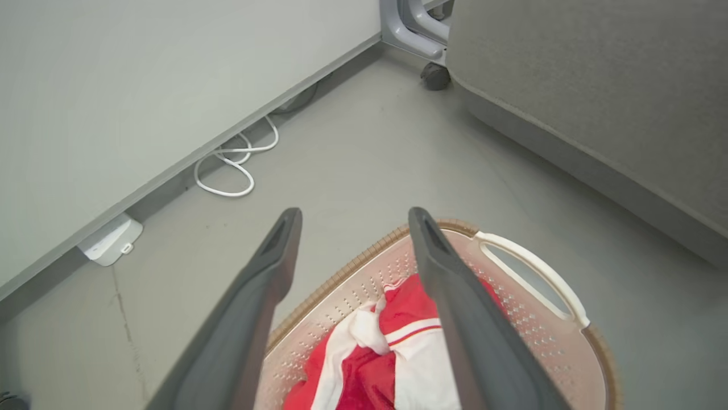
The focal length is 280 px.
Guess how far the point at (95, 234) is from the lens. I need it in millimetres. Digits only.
483
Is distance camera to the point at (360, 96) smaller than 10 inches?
no
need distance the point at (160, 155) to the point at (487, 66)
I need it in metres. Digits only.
0.546
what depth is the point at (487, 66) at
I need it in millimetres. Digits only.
396
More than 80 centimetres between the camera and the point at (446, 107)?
no
